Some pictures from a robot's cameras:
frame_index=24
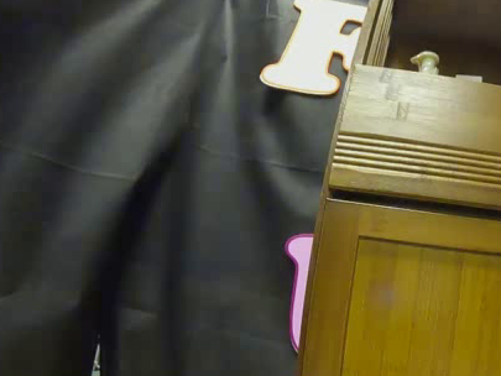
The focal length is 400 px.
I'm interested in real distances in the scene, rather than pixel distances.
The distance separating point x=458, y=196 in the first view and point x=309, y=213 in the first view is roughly 17.3 in.
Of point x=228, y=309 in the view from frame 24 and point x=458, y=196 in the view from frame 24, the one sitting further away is point x=228, y=309 in the view from frame 24.
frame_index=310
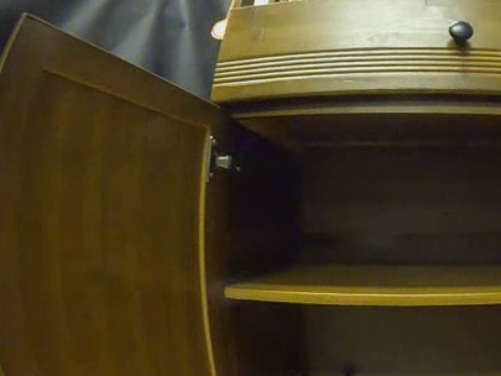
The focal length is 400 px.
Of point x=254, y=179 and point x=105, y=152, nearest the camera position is point x=105, y=152.
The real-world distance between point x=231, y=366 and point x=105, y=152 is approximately 12.6 in.
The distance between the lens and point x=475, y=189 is 25.4 in.
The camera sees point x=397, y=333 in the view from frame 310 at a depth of 27.6 in.
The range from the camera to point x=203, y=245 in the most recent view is 16.9 in.
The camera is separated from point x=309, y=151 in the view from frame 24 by 28.7 in.
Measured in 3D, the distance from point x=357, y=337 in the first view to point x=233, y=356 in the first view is 18.2 in.
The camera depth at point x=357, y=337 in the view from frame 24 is 10.3 in.
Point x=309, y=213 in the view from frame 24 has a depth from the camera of 27.7 in.
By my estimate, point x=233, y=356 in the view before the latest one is 25.8 in from the camera.
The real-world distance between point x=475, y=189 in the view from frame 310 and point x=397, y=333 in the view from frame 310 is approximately 14.3 in.
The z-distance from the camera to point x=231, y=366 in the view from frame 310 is 17.8 in.
